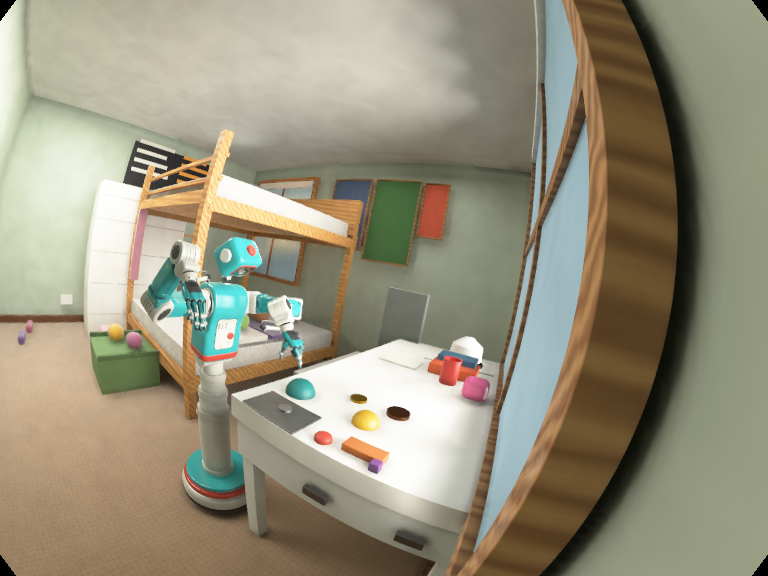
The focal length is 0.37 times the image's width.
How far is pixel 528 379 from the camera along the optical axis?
55.0 cm

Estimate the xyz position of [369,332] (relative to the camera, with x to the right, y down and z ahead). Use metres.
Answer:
(-0.173, 0.530, 3.324)

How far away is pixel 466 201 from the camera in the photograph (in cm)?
287.6

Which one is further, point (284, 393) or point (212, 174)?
point (212, 174)

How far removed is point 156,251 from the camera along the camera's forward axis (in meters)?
2.513

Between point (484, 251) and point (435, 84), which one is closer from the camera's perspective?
point (435, 84)

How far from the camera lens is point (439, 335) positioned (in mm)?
2968

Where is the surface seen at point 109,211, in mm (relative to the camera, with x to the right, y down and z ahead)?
(-2870, -800, 1865)

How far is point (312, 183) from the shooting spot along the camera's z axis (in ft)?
11.997

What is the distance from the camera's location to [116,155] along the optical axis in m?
2.128

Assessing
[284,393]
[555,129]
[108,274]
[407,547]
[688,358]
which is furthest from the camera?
[108,274]

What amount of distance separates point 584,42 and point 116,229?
3583 mm

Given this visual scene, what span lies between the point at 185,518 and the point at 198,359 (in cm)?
80.3

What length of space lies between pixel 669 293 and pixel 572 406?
11.5cm

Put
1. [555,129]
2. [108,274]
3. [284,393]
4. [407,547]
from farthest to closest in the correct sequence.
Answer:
[108,274], [284,393], [555,129], [407,547]

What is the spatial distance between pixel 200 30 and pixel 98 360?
234.6cm

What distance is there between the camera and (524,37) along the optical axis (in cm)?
92.0

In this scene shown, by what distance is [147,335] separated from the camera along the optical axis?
1874 millimetres

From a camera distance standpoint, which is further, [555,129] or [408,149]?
[408,149]

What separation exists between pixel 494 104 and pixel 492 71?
0.370m

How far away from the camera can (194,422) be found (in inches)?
58.29

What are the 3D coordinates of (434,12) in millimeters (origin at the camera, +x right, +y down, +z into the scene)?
(256, -1395, 922)

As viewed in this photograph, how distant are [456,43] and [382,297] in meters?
2.639
